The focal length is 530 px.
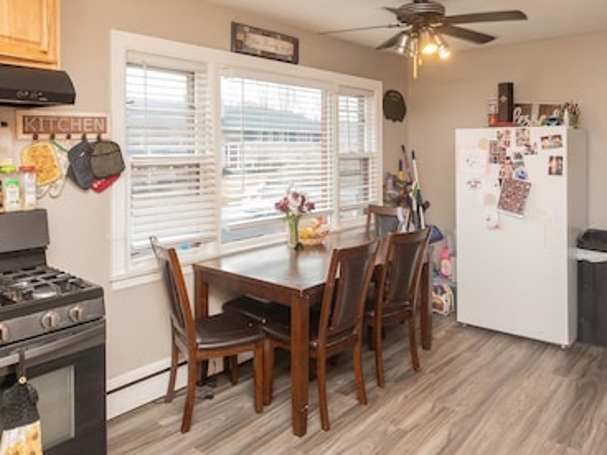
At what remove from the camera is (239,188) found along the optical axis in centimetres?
373

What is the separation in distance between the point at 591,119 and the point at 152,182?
3.52 meters

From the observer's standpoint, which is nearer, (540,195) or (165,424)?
(165,424)

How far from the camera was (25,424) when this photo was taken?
183 cm

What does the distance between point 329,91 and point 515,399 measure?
107 inches

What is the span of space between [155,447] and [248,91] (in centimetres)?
233

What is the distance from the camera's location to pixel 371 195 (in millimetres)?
5011

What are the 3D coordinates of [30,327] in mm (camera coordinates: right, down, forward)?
(-954, 350, 1897)

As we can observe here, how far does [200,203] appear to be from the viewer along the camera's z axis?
347cm

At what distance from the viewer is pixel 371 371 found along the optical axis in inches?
143

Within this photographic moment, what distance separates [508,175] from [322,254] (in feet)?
5.32

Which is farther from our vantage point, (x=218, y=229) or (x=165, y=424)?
(x=218, y=229)

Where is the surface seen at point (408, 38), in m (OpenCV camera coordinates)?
(0.62, -1.12, 3.15)

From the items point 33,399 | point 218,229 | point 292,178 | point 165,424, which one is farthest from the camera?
point 292,178

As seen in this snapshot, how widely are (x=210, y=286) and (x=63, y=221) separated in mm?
1032

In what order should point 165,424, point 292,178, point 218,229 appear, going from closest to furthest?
point 165,424, point 218,229, point 292,178

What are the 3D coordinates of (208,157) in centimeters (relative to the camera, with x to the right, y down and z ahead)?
(-61, -45, 346)

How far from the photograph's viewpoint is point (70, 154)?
2778 millimetres

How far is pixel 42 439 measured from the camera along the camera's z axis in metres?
1.94

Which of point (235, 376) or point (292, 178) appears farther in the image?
point (292, 178)

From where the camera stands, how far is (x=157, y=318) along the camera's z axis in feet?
10.7

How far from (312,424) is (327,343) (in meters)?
0.45

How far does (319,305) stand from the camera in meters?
3.39
